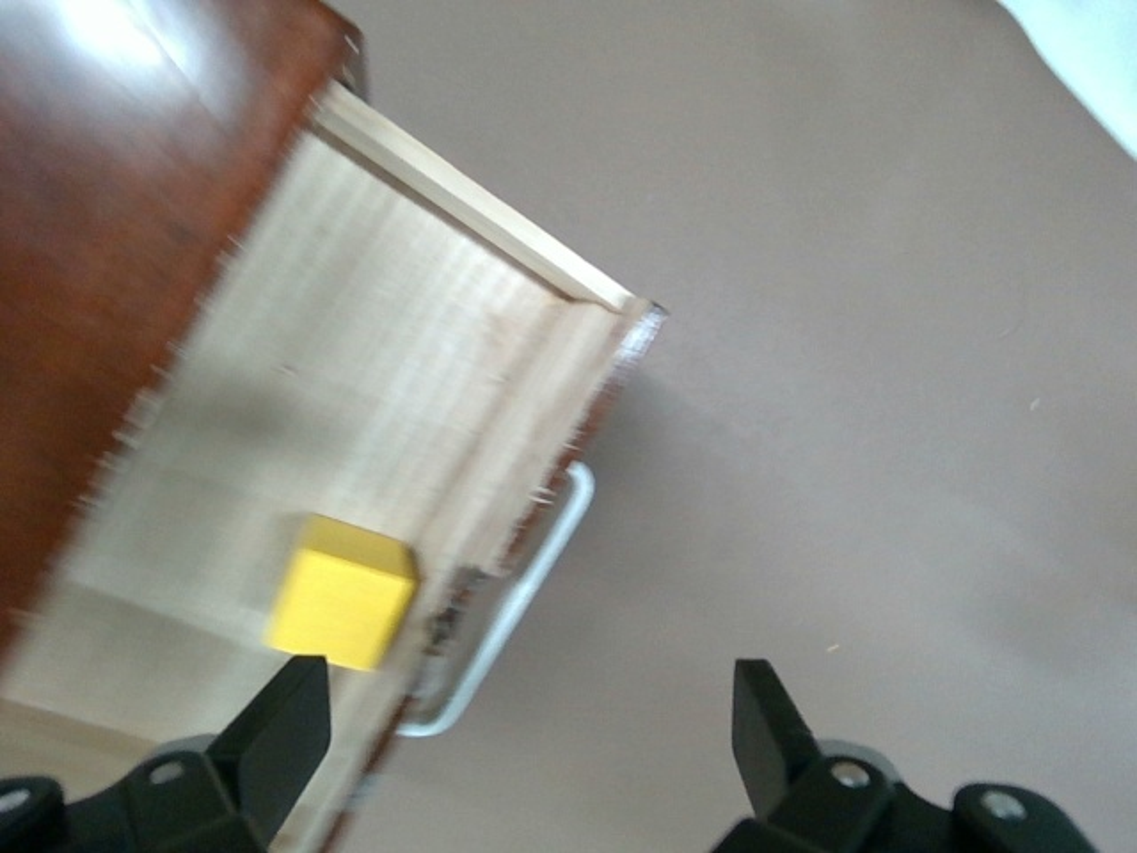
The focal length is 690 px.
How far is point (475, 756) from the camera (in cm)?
52.5
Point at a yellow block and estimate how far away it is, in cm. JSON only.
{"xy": [349, 587], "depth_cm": 30.8}
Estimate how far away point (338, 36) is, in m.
0.223
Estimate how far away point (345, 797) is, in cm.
31.3
